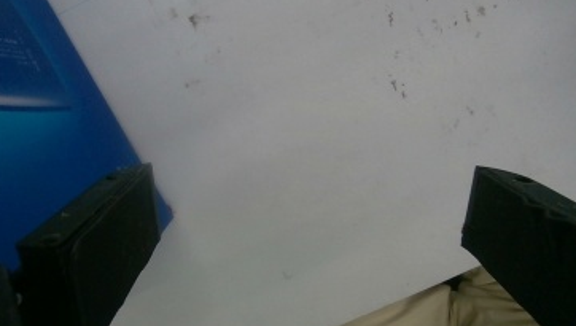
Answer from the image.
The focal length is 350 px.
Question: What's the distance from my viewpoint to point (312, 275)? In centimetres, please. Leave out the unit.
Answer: 27.5

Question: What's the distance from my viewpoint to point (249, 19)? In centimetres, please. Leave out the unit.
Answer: 23.0

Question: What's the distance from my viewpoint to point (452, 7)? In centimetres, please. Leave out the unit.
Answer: 23.7

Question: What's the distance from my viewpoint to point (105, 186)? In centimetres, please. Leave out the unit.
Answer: 8.1

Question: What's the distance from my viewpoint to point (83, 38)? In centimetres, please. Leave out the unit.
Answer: 22.5

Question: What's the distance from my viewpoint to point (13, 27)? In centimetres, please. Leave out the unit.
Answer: 16.7

